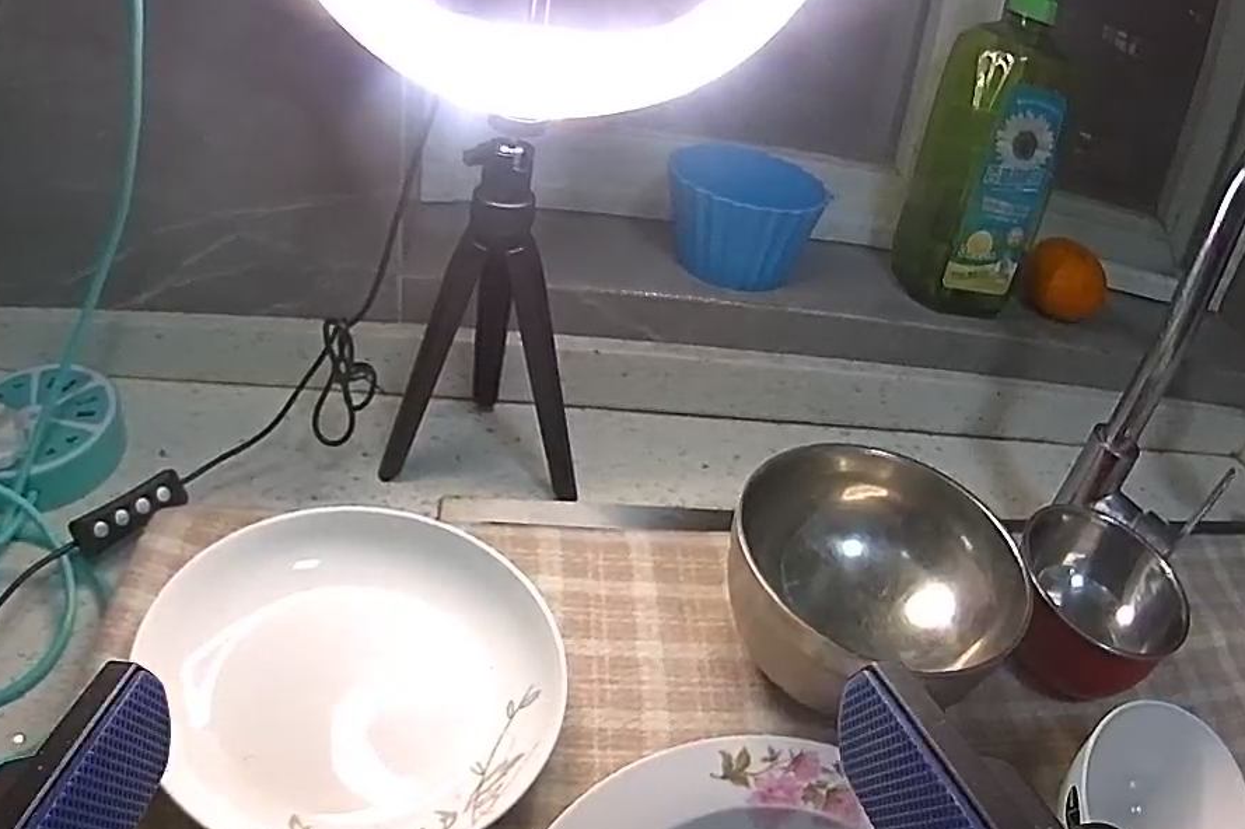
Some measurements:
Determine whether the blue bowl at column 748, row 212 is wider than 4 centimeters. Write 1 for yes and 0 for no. 1
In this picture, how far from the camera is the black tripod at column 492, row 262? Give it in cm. 43.8 centimeters.
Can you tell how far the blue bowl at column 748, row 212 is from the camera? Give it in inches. 20.1 inches.
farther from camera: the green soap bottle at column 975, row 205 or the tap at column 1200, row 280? The green soap bottle.
